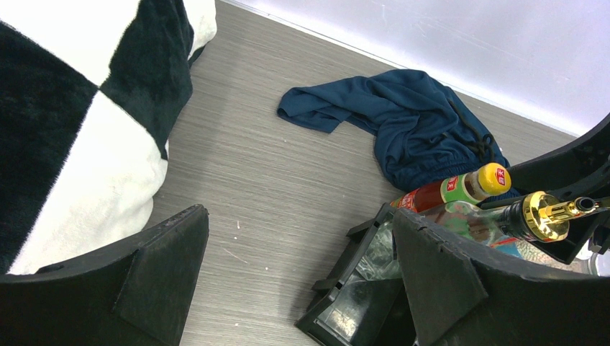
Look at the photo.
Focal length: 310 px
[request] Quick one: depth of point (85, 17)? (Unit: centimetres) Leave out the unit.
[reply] 19.7
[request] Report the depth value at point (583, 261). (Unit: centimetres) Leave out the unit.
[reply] 37.8
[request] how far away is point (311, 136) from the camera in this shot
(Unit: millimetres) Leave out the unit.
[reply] 488
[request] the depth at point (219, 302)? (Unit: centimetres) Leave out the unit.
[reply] 36.8
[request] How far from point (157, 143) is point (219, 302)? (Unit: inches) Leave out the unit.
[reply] 7.9
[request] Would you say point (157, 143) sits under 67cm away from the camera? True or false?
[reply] True.
